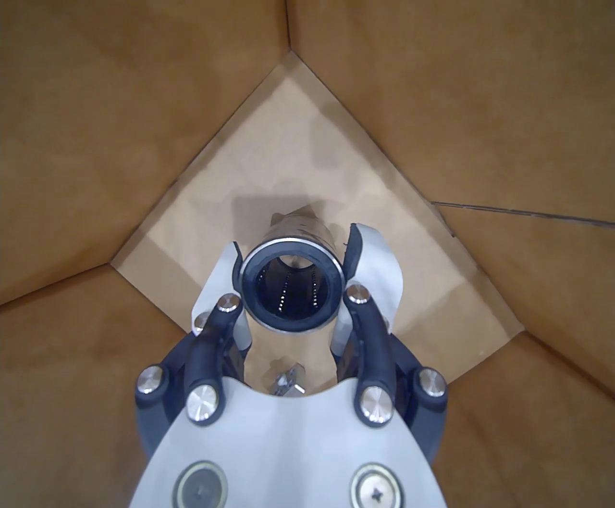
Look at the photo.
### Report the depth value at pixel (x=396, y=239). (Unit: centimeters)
17 centimeters.

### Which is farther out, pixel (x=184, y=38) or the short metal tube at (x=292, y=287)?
The short metal tube at (x=292, y=287).

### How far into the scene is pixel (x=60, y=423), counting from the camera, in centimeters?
10 centimeters.

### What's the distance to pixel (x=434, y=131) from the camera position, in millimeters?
97 millimeters.

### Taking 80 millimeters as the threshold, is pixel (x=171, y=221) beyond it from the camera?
Yes.

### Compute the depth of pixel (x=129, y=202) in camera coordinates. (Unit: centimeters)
14 centimeters.

